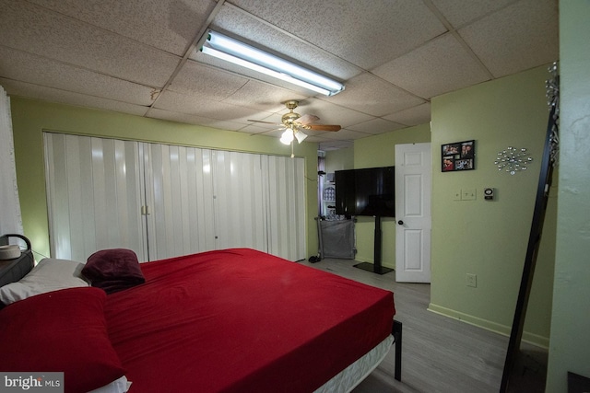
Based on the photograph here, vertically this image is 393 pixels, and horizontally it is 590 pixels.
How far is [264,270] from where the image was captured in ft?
6.87

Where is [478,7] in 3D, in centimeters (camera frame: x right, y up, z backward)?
(101, 104, -127)

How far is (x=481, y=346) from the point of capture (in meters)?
1.98

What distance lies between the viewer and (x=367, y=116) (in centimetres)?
307

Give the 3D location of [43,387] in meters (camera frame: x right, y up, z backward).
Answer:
(-0.75, -0.57, -0.69)

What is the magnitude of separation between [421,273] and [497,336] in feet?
4.11

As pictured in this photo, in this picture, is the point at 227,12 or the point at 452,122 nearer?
the point at 227,12

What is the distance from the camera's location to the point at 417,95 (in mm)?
2424

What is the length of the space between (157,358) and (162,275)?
1146 millimetres

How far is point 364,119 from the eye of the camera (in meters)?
3.19

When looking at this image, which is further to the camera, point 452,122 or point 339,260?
point 339,260

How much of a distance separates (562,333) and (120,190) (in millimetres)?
3792

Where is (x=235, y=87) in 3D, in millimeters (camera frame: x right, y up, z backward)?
(-559, 1023, -2168)

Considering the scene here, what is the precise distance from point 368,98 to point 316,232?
2959 millimetres

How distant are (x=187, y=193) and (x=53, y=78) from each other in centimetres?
175

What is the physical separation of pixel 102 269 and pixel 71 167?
1.59 metres

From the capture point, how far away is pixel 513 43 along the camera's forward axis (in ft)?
5.21

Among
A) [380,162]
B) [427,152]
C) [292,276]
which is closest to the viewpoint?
[292,276]

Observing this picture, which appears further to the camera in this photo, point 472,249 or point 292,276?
point 472,249

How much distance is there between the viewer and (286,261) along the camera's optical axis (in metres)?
2.31

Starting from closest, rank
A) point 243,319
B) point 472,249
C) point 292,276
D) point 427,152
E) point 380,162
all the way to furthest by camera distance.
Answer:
point 243,319
point 292,276
point 472,249
point 427,152
point 380,162

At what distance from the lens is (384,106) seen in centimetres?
271

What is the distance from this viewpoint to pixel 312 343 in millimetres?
1101
